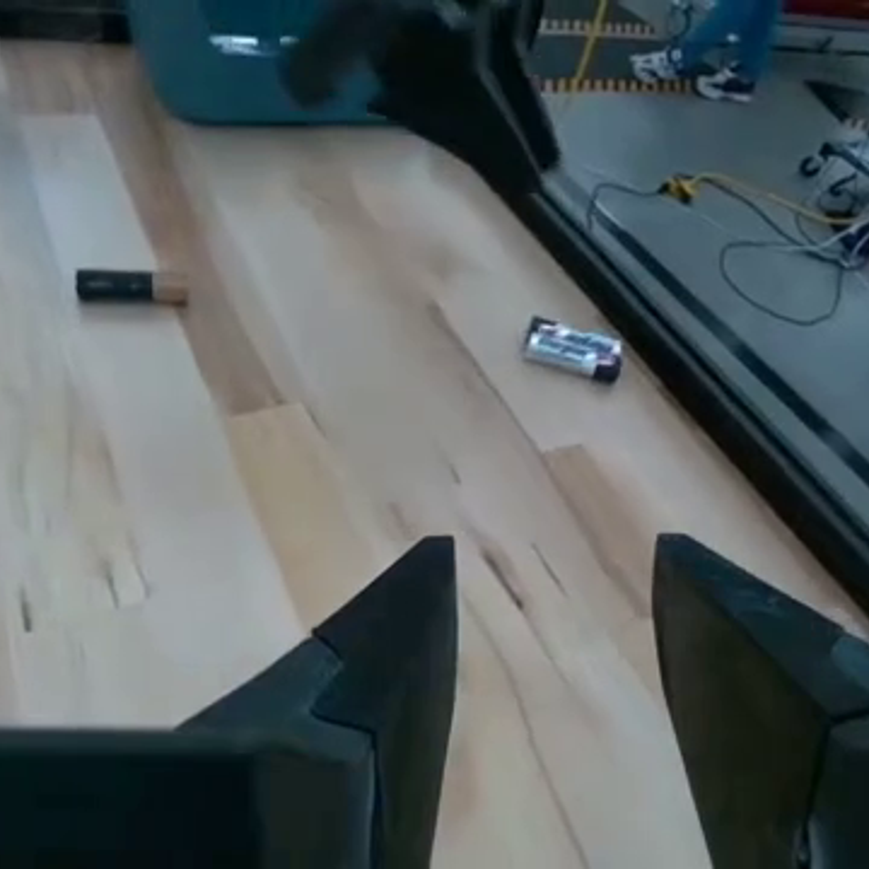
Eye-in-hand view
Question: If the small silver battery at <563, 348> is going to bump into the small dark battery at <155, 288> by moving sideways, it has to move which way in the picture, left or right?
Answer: left

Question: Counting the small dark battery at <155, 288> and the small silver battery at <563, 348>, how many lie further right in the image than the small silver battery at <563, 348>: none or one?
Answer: none

